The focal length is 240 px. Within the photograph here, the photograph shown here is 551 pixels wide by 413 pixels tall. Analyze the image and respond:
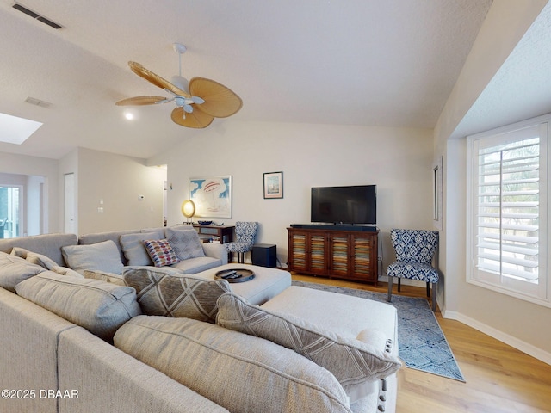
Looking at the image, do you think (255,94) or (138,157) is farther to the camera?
(138,157)

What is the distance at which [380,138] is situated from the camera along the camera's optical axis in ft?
12.6

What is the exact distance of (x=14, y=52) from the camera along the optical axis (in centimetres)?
270

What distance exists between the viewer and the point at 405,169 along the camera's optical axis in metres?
3.71

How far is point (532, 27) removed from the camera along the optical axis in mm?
1064

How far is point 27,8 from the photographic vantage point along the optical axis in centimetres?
206

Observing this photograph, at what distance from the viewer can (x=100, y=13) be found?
2.02m

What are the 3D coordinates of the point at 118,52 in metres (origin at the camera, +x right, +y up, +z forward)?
(-1.71, 1.67, 2.65)

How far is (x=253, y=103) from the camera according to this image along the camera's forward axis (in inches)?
145

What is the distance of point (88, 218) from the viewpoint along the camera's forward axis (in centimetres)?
522

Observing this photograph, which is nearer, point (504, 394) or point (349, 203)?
point (504, 394)

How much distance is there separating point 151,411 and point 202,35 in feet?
8.46

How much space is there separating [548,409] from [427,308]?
4.44ft

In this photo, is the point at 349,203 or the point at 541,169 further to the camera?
the point at 349,203

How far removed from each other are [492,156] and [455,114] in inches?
21.6

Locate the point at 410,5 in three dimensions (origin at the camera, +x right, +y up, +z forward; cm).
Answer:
(82, 122, 148)

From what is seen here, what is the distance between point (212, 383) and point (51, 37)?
375 cm

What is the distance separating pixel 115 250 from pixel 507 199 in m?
3.90

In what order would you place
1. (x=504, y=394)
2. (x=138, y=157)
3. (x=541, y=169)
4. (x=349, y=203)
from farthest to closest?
(x=138, y=157) > (x=349, y=203) > (x=541, y=169) > (x=504, y=394)

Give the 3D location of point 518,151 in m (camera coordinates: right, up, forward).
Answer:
(2.12, 0.48, 2.12)

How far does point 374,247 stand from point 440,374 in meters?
1.93

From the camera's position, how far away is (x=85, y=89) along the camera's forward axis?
352 cm

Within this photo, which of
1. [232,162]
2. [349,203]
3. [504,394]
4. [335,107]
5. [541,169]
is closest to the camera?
[504,394]
